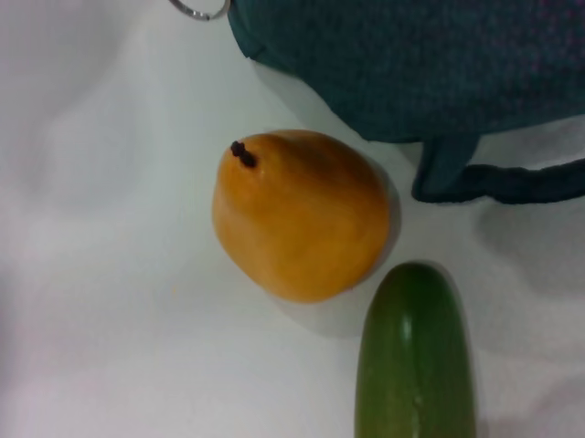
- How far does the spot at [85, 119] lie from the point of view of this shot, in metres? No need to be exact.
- 0.30 metres
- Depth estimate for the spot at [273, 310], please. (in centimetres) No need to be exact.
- 28 centimetres
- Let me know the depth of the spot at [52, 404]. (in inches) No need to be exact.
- 11 inches
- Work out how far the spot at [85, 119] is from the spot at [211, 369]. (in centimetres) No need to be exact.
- 15 centimetres
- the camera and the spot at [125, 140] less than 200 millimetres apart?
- No
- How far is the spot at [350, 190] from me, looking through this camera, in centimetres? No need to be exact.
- 22 centimetres
